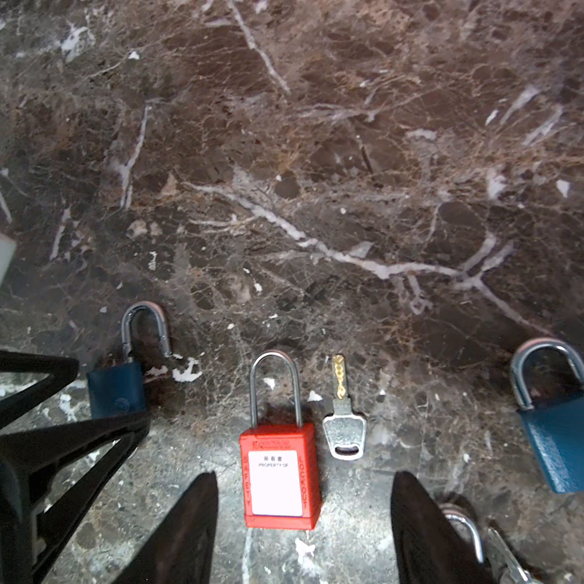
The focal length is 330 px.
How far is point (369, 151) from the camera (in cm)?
19.0
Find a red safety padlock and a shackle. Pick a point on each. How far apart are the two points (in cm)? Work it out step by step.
Red safety padlock: at (277, 448), depth ≈ 17.2 cm
Shackle: at (271, 354), depth ≈ 18.6 cm
Gap across the image ≈ 4.5 cm
Depth gap = 18.6 - 17.2 = 1.4 cm
Straight-line distance = √(gap across the image² + depth gap²) = √(4.5² + 1.4²) = 4.7 cm
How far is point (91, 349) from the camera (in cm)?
23.3
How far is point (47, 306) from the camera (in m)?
0.25
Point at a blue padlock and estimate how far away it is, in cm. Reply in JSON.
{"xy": [575, 430], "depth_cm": 14.3}
